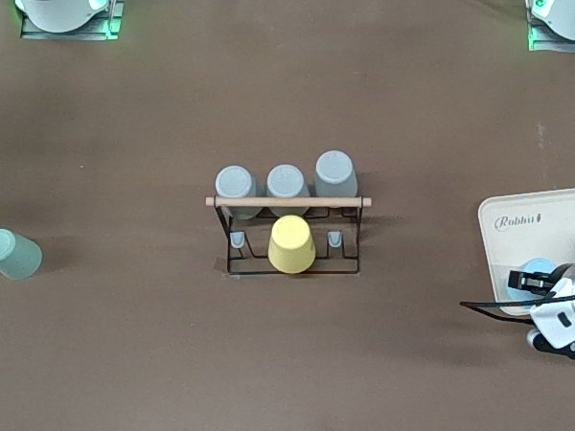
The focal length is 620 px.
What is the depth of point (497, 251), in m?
1.118
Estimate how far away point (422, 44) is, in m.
1.260
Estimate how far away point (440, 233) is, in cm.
113.0
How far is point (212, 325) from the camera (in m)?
1.077
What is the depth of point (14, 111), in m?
1.217
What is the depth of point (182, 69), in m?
1.247
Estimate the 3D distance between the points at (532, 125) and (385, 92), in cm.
28.9
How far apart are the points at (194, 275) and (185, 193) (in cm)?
16.1
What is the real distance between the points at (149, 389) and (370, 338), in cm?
38.1
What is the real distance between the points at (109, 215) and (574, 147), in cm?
87.7
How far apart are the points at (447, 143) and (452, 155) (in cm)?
2.7
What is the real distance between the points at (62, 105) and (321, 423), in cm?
78.3
